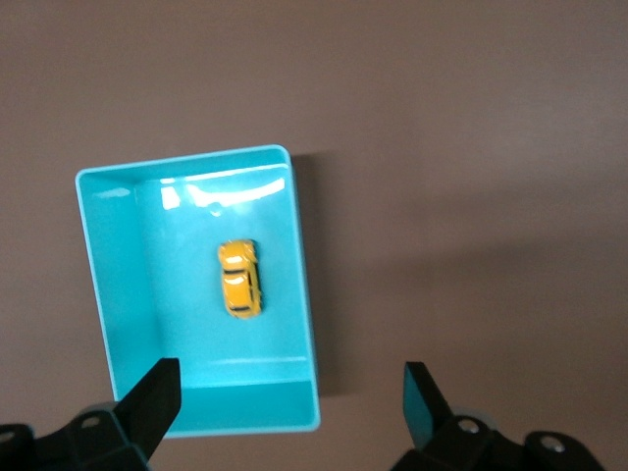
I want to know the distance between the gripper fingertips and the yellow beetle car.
Approximately 34.1 centimeters.
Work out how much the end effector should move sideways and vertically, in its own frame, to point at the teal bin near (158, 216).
20.7 centimeters to the left and 6.3 centimeters up.
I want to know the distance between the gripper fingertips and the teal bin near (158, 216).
Approximately 42.0 centimeters.
